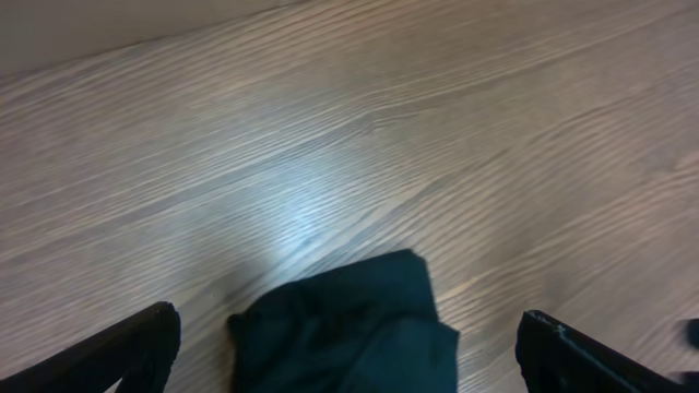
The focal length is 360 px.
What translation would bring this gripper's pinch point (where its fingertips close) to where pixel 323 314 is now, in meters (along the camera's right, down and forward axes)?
(-0.026, 0.081, 0.253)

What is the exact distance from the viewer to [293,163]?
0.38 meters

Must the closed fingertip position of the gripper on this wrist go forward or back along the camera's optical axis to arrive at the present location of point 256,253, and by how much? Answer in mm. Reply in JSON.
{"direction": "forward", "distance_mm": 263}

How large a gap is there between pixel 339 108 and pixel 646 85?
1.543 ft

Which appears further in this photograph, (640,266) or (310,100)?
(640,266)

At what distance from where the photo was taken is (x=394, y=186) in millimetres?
404

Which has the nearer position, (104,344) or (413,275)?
(104,344)

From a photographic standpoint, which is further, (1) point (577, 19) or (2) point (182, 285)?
(1) point (577, 19)

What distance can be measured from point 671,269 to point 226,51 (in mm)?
629

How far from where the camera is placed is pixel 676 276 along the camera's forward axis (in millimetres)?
473

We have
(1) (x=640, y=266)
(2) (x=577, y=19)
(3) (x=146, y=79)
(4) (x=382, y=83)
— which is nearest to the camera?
(3) (x=146, y=79)

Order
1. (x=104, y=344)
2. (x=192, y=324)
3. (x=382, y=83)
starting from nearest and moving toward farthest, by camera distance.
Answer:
1. (x=104, y=344)
2. (x=192, y=324)
3. (x=382, y=83)

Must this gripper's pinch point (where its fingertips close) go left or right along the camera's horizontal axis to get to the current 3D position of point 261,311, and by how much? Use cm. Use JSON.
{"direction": "left", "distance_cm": 8.5}

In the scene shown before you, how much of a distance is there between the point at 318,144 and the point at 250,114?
3.12 inches

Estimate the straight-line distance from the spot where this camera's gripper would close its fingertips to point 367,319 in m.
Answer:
0.27

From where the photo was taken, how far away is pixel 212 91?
376mm

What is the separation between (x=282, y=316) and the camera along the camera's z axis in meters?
0.34

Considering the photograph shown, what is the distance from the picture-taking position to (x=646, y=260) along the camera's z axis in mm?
467

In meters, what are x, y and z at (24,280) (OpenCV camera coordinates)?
(-0.288, 0.073, 0.310)

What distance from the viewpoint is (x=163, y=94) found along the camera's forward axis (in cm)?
36.4

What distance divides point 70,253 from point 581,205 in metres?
0.57

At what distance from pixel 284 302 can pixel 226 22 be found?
311 millimetres

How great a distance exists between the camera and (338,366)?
1.057 ft

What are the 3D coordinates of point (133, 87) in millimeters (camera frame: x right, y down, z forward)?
(-221, -112, 358)

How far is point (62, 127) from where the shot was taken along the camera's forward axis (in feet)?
1.11

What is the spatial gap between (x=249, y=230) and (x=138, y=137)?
0.14 metres

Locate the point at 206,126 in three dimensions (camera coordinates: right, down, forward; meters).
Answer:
(-0.150, -0.075, 0.368)
